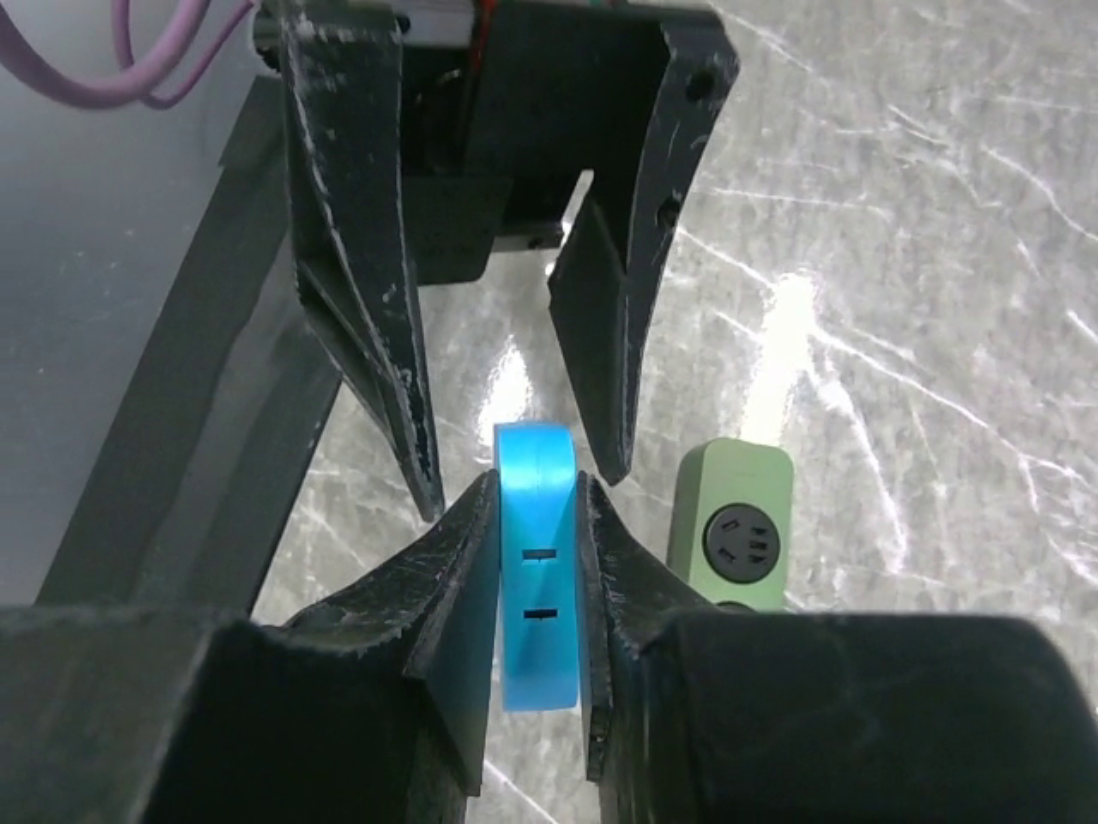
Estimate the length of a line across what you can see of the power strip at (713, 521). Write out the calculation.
Physical size ≈ 5.4 cm
Edge pixels: (673, 518), (787, 528)
Size in pixels = sqrt((787 - 673)^2 + (528 - 518)^2) = 114 px
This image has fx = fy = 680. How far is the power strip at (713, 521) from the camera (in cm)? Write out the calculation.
Distance from the camera = focal length * physical size / size in pixels = 680 * 5.4 / 114 = 32.2 cm
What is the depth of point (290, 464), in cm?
37.1
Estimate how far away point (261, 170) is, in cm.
41.0
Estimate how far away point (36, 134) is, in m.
0.431
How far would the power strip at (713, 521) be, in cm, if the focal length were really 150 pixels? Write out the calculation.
Distance from the camera = focal length * physical size / size in pixels = 150 * 5.4 / 114 = 7.1 cm
